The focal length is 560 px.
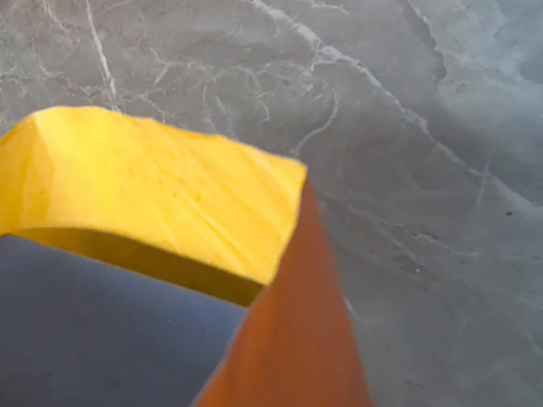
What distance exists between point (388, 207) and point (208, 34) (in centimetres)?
20.6

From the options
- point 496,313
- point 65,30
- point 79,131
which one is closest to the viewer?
point 79,131

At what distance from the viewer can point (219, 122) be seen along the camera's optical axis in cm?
37.1

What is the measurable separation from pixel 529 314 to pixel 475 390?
3.4 centimetres

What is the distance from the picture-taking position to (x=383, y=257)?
278 millimetres

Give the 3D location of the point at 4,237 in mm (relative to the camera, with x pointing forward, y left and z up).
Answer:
(178, 91, -10)

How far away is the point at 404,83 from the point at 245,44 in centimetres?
12.1

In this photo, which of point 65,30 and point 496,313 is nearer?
point 496,313

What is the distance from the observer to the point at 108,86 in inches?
17.57

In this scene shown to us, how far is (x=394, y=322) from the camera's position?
259 millimetres

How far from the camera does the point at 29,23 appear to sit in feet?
1.88

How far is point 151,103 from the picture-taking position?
41.3 centimetres

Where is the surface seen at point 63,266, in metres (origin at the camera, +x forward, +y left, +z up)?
(0.164, 0.064, -0.017)

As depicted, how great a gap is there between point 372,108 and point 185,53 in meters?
0.16

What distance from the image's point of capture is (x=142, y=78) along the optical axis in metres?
0.43

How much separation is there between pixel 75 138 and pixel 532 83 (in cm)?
21.7

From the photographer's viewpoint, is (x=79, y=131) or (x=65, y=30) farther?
(x=65, y=30)

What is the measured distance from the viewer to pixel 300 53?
379mm

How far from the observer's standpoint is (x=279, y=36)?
1.299 ft

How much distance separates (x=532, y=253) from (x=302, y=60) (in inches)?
6.90

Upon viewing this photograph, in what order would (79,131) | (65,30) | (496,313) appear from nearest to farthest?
(79,131) → (496,313) → (65,30)

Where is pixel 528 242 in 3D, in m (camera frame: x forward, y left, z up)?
(0.262, -0.096, -0.016)

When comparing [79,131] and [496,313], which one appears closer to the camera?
[79,131]
